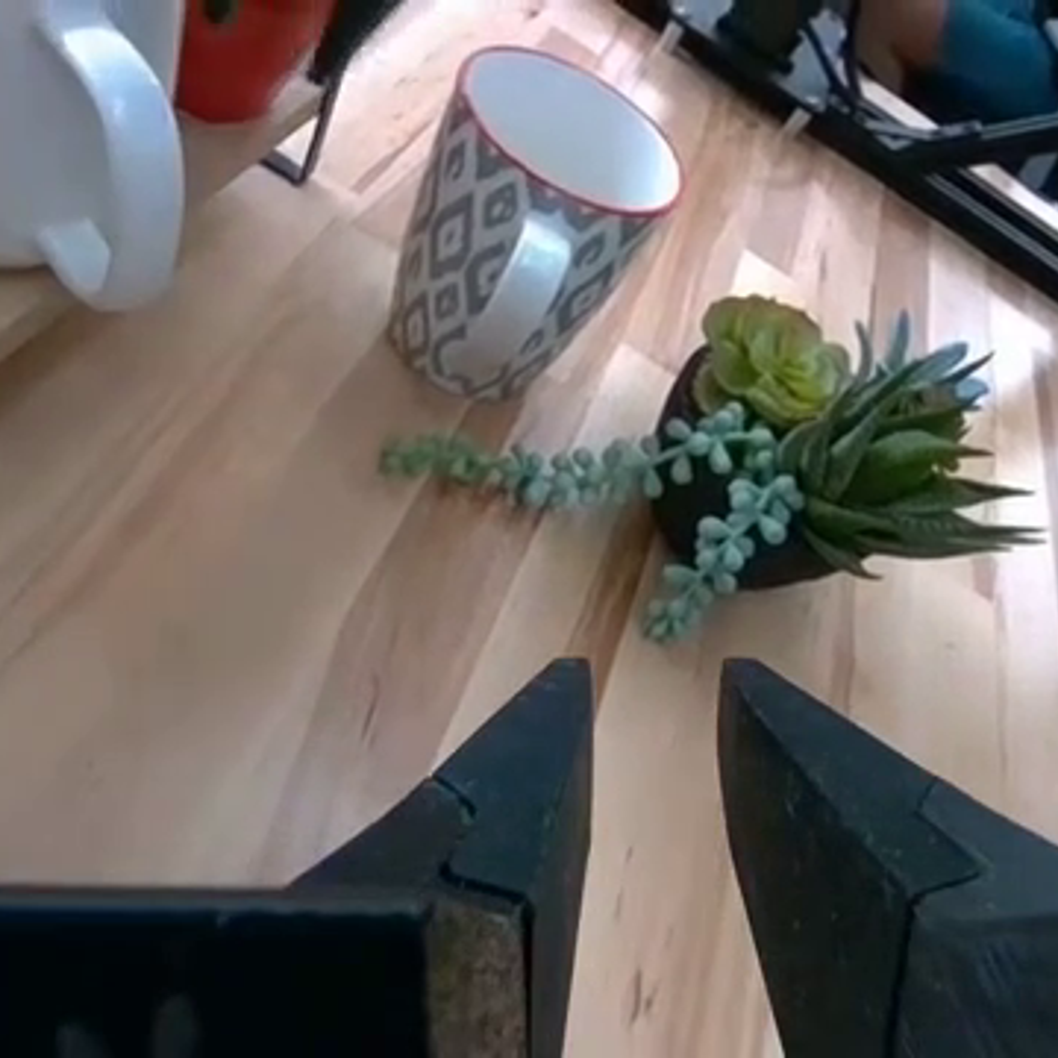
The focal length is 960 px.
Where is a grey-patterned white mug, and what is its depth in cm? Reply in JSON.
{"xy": [589, 201], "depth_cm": 29.4}
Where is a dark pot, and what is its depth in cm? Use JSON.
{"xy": [786, 562], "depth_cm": 33.8}
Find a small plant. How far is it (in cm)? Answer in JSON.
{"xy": [844, 486], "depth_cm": 31.0}
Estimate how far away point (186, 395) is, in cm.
31.4
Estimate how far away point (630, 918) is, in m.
0.282
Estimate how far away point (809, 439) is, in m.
0.320
